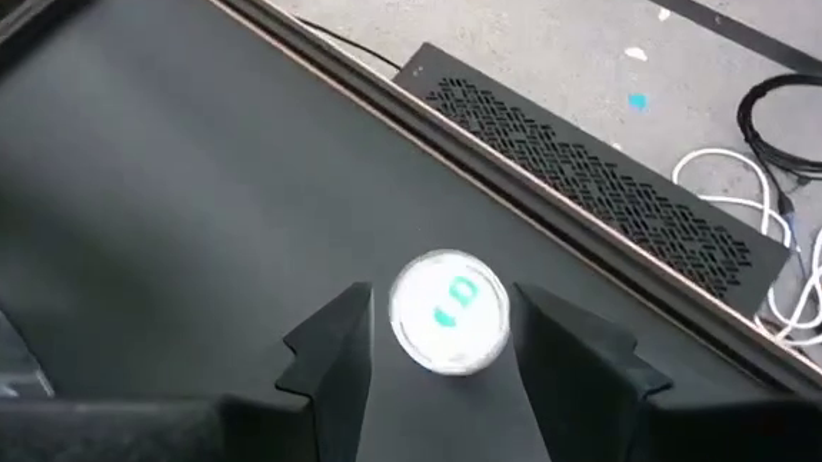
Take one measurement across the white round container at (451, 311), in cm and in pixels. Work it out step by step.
Actual size ≈ 5.6 cm
Edges: (449, 249), (449, 375)
Size in the image = 375 - 249 = 126 px
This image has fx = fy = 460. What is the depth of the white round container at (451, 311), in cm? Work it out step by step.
Distance from the camera = focal length · actual size / size in the image = 460 · 5.6 / 126 = 20.4 cm
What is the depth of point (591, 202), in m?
0.640
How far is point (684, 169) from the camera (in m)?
1.225
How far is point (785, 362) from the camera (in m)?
0.293
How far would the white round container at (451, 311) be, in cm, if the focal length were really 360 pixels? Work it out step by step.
Distance from the camera = focal length · actual size / size in the image = 360 · 5.6 / 126 = 16.0 cm
